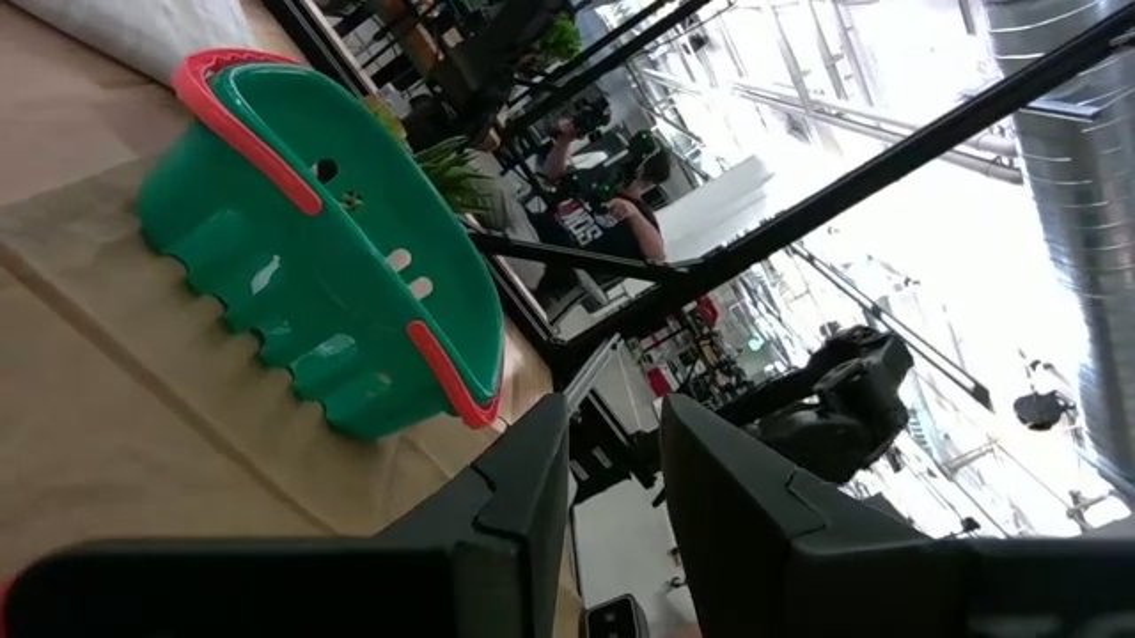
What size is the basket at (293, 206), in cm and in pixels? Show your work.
True size: about 21.2 cm
Opposite edges: (174, 85), (490, 423)
Apparent size = sqrt((490 - 174)^2 + (423 - 85)^2) = 463 px
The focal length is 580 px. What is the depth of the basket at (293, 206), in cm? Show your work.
Distance = focal length * true size / apparent size = 580 * 21.2 / 463 = 26.6 cm
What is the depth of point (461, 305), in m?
0.433
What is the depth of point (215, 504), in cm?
24.1
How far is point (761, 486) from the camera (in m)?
0.070
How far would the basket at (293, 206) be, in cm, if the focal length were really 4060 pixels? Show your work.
Distance = focal length * true size / apparent size = 4060 * 21.2 / 463 = 185.9 cm
